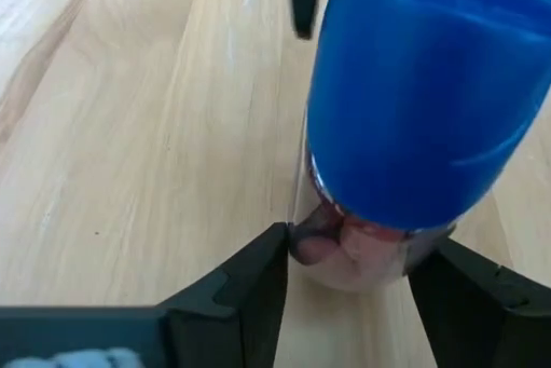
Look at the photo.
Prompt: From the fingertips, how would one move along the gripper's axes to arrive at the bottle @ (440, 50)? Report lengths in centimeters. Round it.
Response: 1 right; 6 up; 4 back

